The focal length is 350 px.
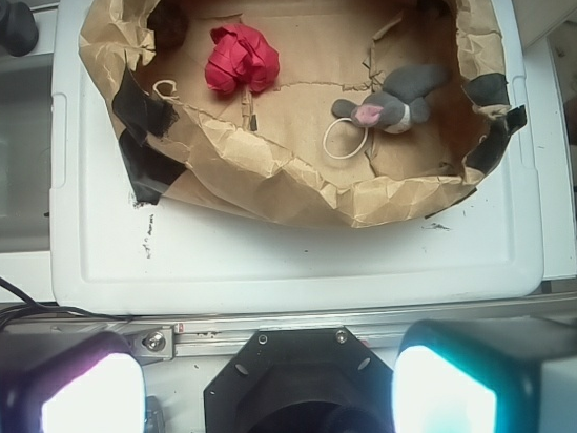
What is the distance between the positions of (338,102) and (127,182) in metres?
0.197

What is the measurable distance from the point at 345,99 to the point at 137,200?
20.2 cm

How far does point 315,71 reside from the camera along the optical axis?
0.309 m

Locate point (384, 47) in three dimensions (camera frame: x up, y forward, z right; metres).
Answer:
(0.151, 0.316, 0.086)

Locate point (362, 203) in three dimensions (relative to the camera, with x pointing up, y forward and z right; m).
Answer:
(0.008, 0.207, 0.043)

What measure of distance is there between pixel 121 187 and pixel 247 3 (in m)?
0.202

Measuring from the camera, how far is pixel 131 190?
0.297 meters

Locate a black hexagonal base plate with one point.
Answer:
(301, 394)

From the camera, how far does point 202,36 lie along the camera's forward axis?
1.008 feet

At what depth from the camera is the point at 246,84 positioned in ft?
0.969

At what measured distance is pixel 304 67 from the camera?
309 mm

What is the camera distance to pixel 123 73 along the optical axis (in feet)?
0.643

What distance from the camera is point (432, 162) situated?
29.7 centimetres

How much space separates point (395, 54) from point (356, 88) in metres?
0.049

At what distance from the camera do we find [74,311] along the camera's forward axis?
28.6cm

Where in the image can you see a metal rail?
(358,325)
